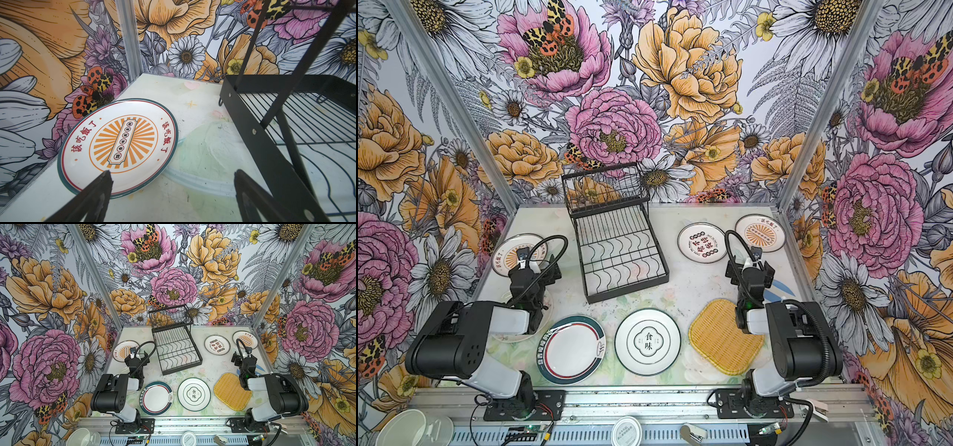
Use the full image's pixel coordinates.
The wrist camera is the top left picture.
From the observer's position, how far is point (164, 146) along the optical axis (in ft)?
0.732

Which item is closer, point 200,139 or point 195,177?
point 195,177

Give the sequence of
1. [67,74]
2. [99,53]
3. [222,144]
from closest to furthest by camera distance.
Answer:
[222,144], [67,74], [99,53]

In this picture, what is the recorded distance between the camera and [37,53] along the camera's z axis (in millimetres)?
213

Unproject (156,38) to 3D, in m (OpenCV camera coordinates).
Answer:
(-0.059, -0.219, 0.424)

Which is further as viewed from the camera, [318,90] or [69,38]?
[318,90]

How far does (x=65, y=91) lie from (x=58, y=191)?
0.180 meters

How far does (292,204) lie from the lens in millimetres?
134

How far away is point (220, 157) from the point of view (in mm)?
220

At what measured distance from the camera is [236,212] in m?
0.164

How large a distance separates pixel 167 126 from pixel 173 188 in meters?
0.105

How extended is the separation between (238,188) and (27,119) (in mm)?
324

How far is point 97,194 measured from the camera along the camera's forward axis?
75 mm

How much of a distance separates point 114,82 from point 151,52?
6.59 inches

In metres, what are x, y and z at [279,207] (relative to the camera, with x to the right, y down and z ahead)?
(0.053, 0.047, 0.062)

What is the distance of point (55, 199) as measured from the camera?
0.173 m

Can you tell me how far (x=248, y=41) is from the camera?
1.177 feet

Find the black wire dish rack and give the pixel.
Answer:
[269, 146]
